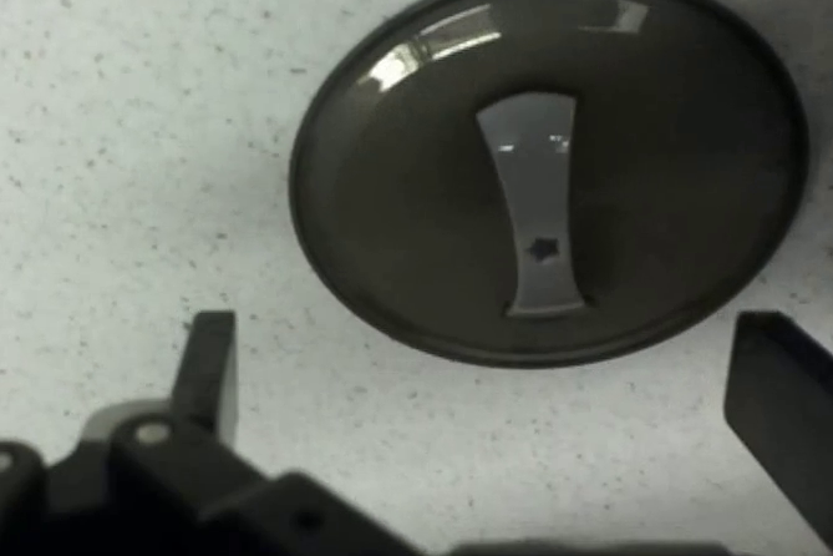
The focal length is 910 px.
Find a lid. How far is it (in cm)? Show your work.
Pixel: (542, 173)
Edge pixels: (293, 167), (806, 167)
Apparent size = 806 − 293 = 513 px
Physical size ≈ 11.0 cm
Depth = focal length × physical size / apparent size = 910 × 11.0 / 513 = 19.5 cm
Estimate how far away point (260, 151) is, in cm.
21.4
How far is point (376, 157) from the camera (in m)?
0.202
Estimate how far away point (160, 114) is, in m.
0.210
